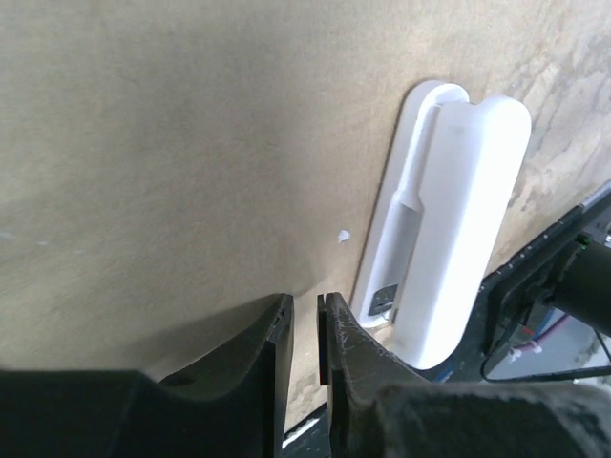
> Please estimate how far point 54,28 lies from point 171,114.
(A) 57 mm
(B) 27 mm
(B) 27 mm
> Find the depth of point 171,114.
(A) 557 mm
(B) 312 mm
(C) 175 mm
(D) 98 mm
(D) 98 mm
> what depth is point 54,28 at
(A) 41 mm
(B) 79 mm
(B) 79 mm
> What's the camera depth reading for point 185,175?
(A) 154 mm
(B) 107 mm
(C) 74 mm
(B) 107 mm
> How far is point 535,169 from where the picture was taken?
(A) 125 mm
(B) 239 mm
(B) 239 mm
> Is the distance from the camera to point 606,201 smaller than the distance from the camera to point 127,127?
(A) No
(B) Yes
(A) No
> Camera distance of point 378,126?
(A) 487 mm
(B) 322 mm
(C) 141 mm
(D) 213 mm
(C) 141 mm
